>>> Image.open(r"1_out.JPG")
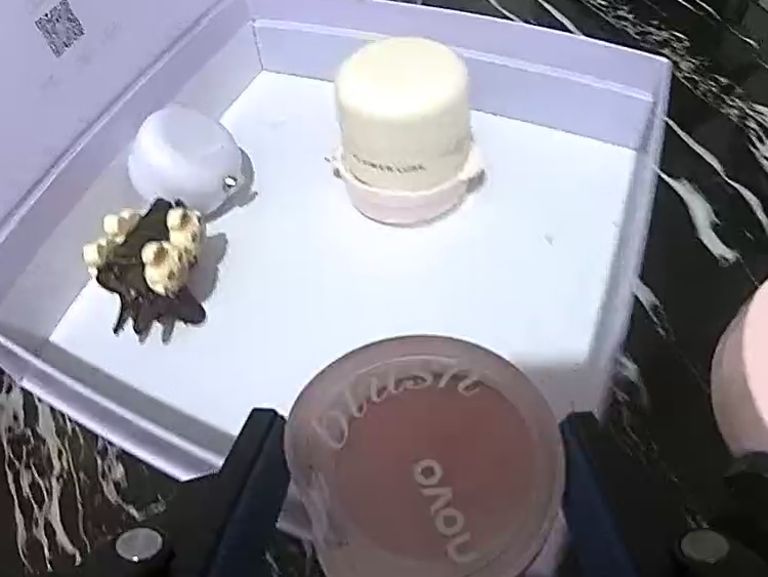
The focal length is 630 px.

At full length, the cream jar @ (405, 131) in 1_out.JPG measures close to 0.079 meters.
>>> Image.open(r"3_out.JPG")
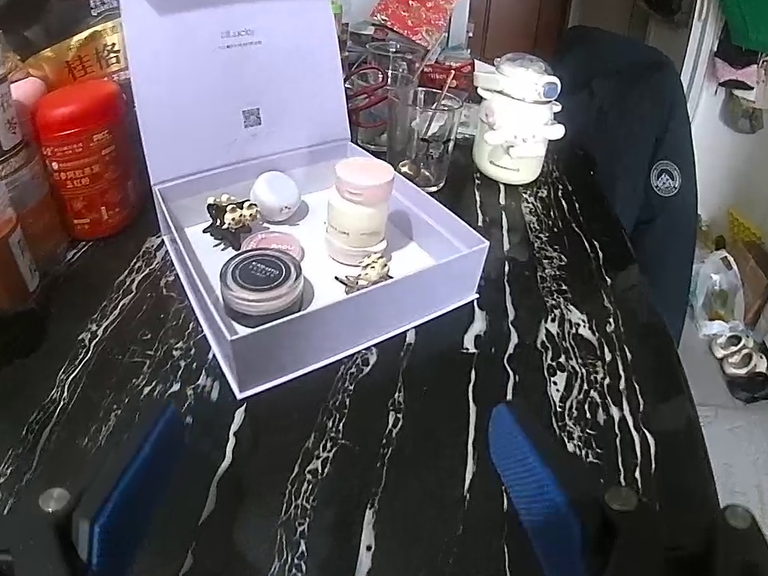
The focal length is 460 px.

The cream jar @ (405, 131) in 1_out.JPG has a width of 0.054 meters.
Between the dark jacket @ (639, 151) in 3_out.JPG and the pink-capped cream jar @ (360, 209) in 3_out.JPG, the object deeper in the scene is the dark jacket.
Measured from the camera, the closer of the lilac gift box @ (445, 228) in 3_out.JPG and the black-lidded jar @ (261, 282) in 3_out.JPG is the black-lidded jar.
